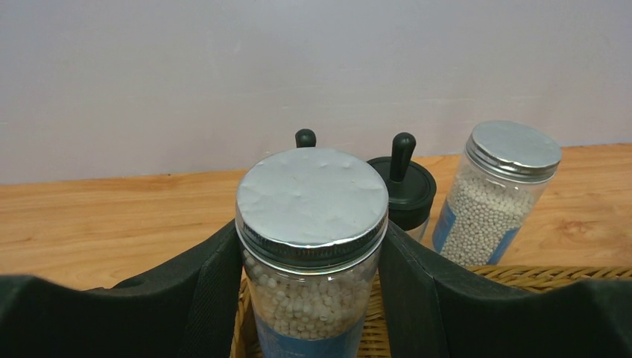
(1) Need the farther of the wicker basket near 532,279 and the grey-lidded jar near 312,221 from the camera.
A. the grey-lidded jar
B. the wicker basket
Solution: B. the wicker basket
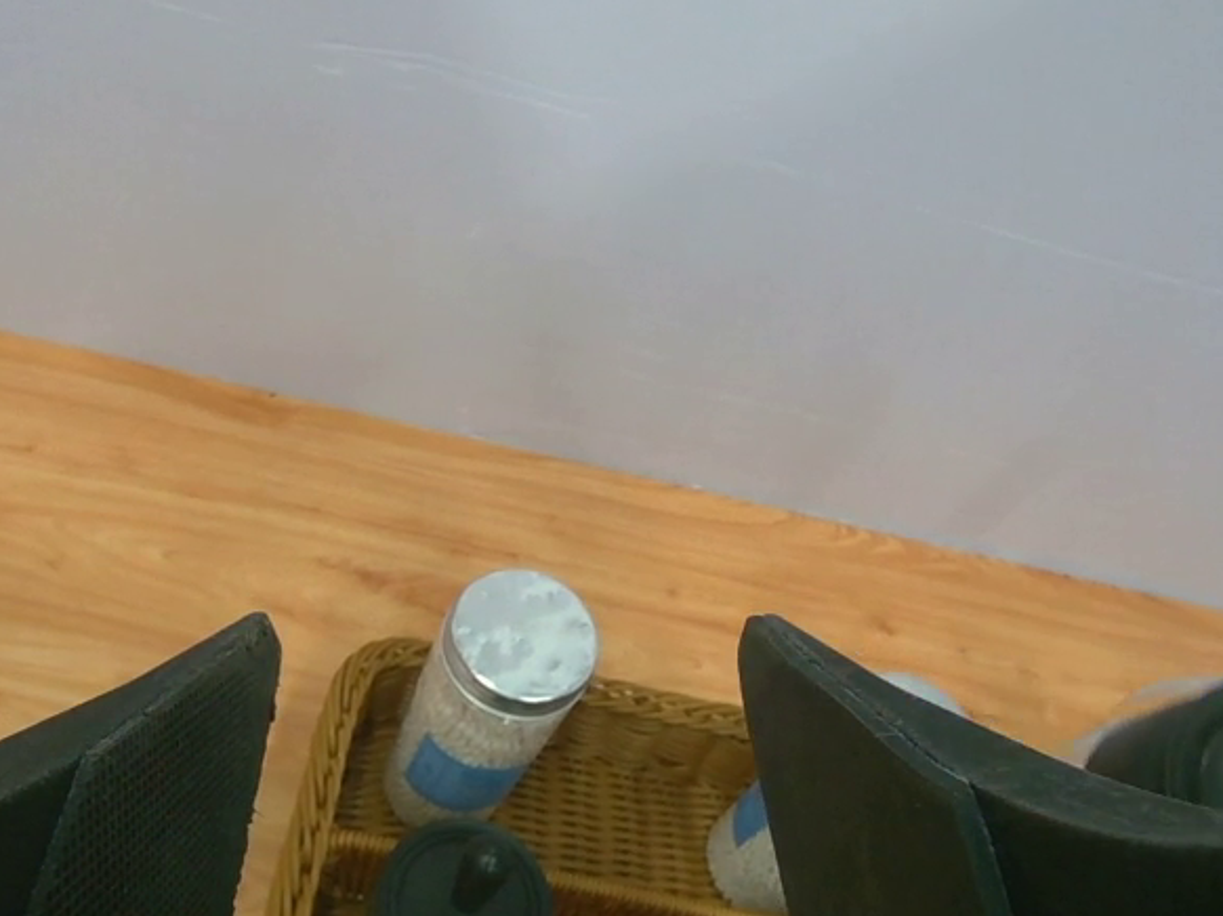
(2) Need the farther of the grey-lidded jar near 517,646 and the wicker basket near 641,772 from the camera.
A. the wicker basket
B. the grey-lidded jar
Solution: A. the wicker basket
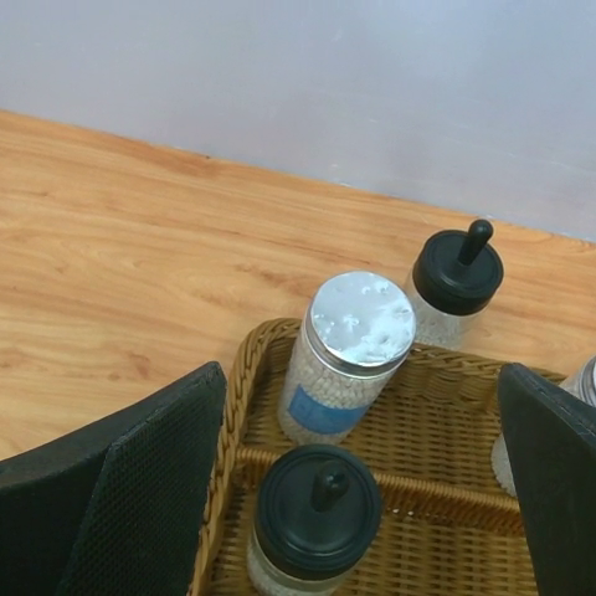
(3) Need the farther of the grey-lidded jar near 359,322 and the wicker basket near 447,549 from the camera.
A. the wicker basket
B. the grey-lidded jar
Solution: A. the wicker basket
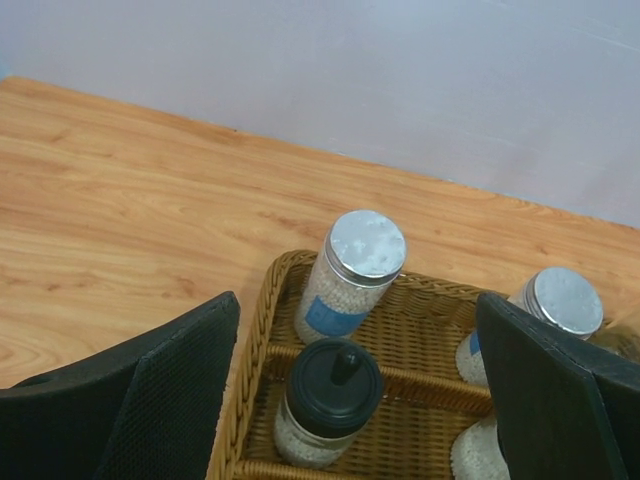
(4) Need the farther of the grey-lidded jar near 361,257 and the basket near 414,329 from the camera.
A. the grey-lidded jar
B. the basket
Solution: B. the basket
